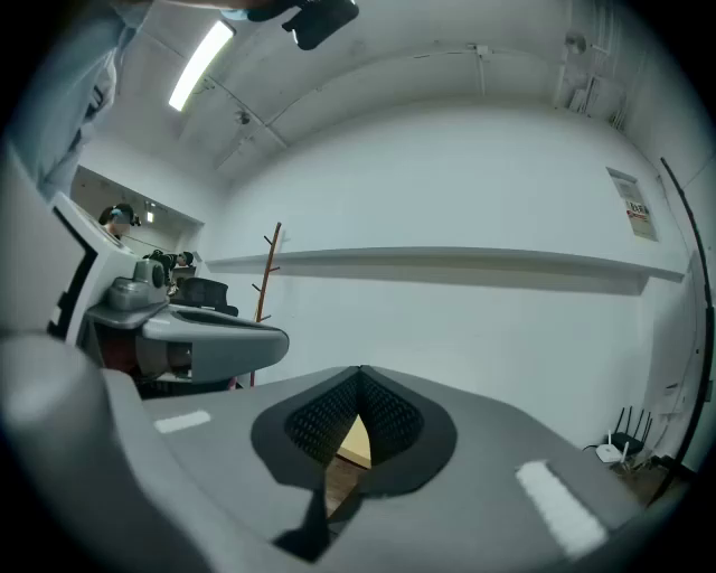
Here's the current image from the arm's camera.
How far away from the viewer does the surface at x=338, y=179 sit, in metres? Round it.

I'd estimate 1.2 metres.

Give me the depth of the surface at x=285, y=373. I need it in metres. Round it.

1.2 metres from the camera.

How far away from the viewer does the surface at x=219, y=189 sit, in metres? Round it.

Roughly 2.5 metres from the viewpoint.

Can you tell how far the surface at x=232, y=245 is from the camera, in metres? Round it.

It's about 1.8 metres away.

